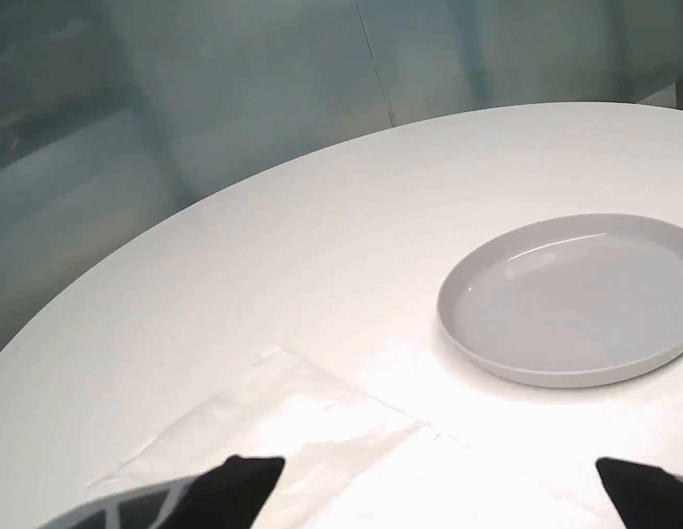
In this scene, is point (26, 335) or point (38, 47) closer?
point (26, 335)

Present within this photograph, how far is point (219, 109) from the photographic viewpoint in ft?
3.228

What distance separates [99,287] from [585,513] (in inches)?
25.80

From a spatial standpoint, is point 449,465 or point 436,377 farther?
point 436,377

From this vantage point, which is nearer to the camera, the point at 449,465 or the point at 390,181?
the point at 449,465

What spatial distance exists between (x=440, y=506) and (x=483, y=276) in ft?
0.655

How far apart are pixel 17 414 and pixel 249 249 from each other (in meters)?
0.289

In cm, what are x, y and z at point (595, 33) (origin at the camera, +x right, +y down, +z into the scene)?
(71.3, -68.8, 139.2)

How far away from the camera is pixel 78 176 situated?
90.5 centimetres

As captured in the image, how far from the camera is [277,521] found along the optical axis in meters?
0.253

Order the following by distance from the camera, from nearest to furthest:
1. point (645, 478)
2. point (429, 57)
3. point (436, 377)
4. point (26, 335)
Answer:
point (645, 478), point (436, 377), point (26, 335), point (429, 57)

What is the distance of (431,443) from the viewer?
26.0cm

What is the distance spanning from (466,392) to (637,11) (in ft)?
5.576

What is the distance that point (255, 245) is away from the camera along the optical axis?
24.56 inches

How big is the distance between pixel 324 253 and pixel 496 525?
365mm

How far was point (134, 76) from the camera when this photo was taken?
90.6cm

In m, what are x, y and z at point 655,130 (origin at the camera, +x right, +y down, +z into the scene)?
(0.355, -0.163, 0.539)

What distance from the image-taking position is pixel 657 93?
1.619 meters

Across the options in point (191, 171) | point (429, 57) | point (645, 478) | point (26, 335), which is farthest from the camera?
point (429, 57)

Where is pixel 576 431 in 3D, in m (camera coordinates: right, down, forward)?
(0.117, 0.083, 0.233)

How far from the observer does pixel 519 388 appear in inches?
10.76

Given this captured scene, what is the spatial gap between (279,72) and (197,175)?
0.811 feet

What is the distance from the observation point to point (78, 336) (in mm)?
569
